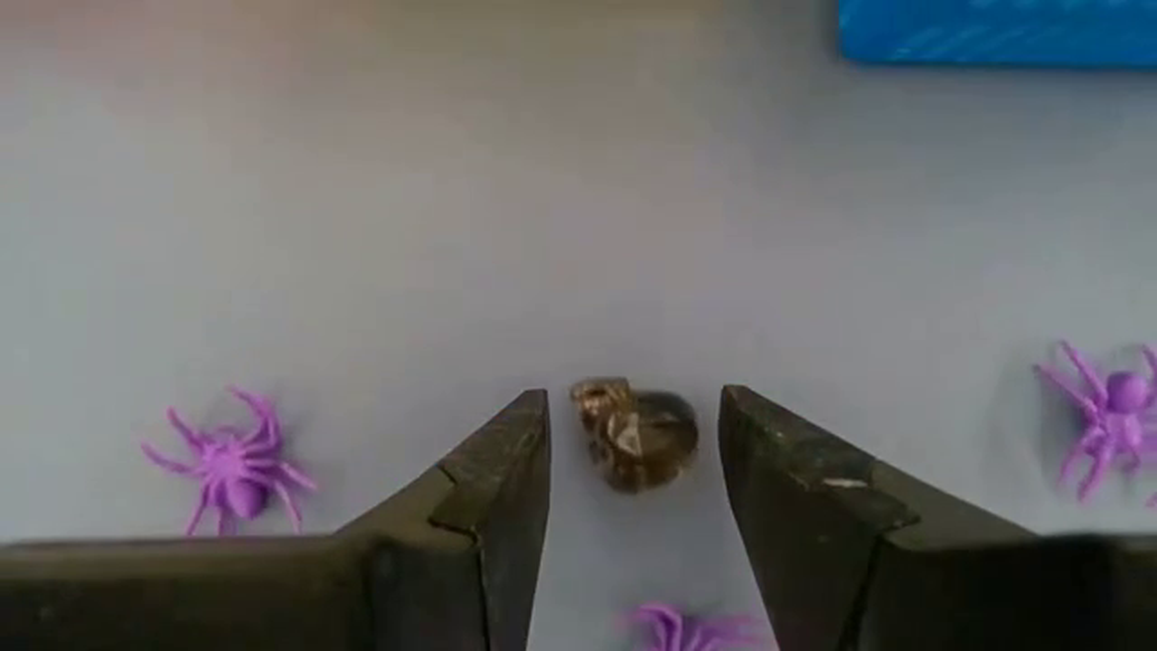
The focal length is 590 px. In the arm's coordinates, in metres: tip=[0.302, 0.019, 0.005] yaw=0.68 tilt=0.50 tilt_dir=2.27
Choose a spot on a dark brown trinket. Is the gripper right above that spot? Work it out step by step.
Dark brown trinket: pixel (637, 434)
Spot straight below the gripper: (631, 425)
Gap right in the image ~ 0.001 m
Gap up in the image ~ -0.002 m
Image right, in the arm's axes = (cos(yaw), sin(yaw)) = (cos(0.68), sin(0.68)) = (0.778, 0.629)
Image up, in the arm's axes = (-sin(yaw), cos(yaw)) = (-0.629, 0.778)
Move = gap right * image right + gap up * image up = 0.001 * (0.778, 0.629) + (-0.002) * (-0.629, 0.778) = (0.002, -0.001) m
Goal = tip + move = (0.302, 0.019) + (0.002, -0.001) = (0.304, 0.018) m
Length of the move = sqrt(0.002**2 + (-0.001)**2) = 0.002 m
Lined up (within 0.02 m)? 0.002 < 0.02, so yes
